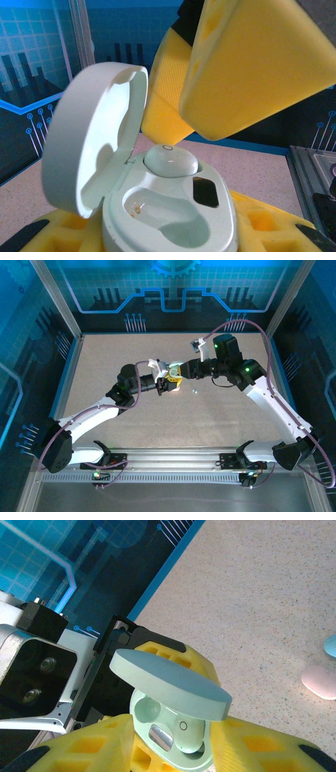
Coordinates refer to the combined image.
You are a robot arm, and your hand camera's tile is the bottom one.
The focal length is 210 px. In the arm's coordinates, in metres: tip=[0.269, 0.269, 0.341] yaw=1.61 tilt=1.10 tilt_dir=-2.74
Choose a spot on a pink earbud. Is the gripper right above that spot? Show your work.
Pink earbud: pixel (320, 681)
Spot straight below the gripper: (291, 753)
Gap right in the picture ≈ 0.072 m
Gap up in the picture ≈ 0.098 m
Picture right, in the arm's axes = (cos(yaw), sin(yaw)) = (cos(1.61), sin(1.61)) = (-0.039, 0.999)
Picture up, in the arm's axes = (-sin(yaw), cos(yaw)) = (-0.999, -0.039)
Move = gap right × picture right + gap up × picture up = 0.072 × (-0.039, 0.999) + 0.098 × (-0.999, -0.039) = (-0.101, 0.068) m
Target = tip + move = (0.269, 0.269) + (-0.101, 0.068) = (0.168, 0.337) m
Distance to move = √((-0.101)² + 0.068²) = 0.122 m
Lined up (within 0.02 m)? 0.122 ≥ 0.02, so no
